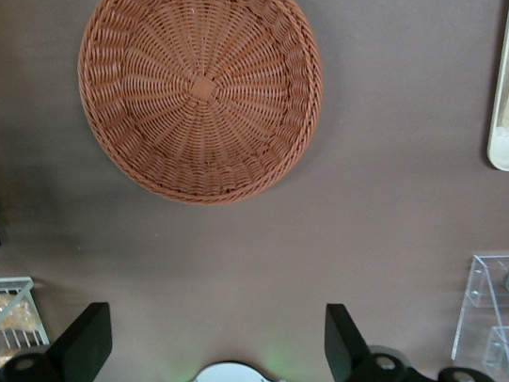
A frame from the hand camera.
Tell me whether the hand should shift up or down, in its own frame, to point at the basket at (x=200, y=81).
Go up.
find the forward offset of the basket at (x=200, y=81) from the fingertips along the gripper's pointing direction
Still 13.0 in.
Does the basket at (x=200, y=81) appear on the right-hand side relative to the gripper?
no
